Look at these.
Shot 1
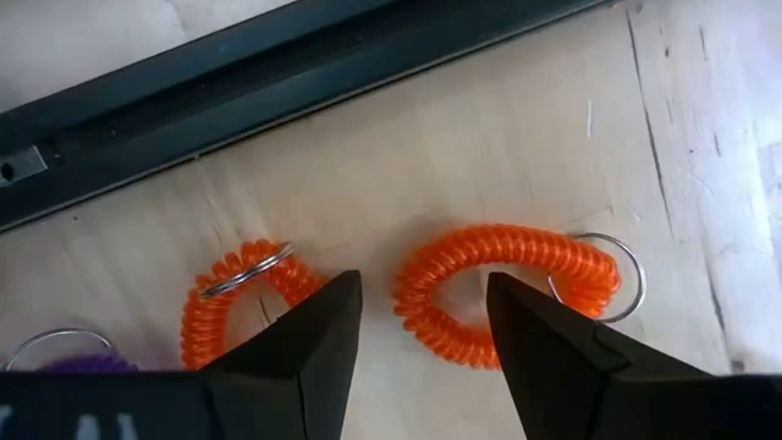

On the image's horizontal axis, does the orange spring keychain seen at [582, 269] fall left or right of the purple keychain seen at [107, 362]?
Right.
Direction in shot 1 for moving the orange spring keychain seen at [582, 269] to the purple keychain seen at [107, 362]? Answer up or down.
Down.
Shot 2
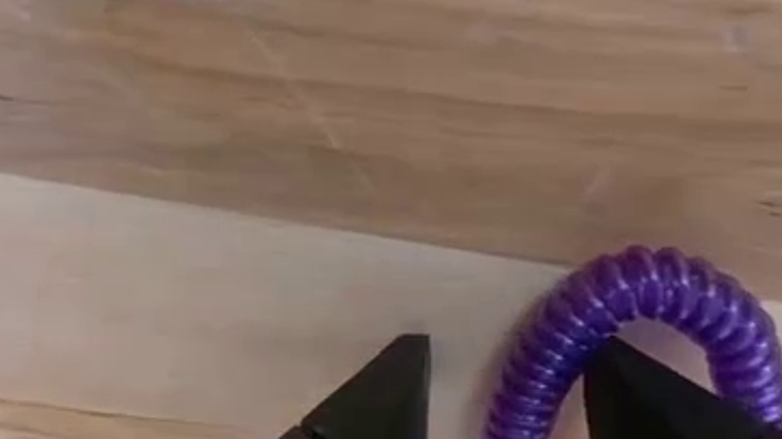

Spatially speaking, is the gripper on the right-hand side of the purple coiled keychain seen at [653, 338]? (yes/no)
No.
